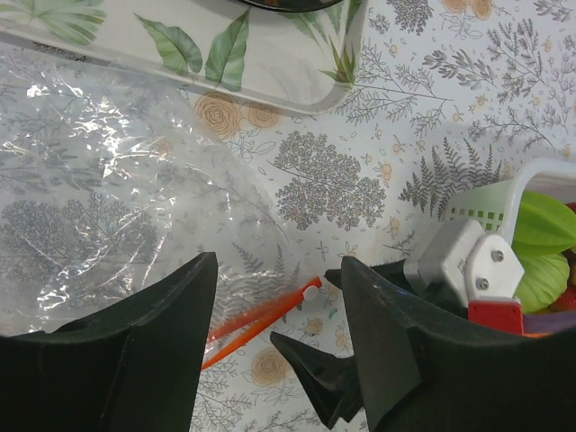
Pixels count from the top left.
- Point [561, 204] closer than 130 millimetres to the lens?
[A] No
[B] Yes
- A
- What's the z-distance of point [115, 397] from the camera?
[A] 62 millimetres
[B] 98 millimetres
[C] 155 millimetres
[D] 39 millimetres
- A
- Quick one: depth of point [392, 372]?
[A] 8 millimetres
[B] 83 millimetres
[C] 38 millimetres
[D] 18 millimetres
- B
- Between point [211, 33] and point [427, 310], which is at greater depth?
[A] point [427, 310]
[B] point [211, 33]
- B
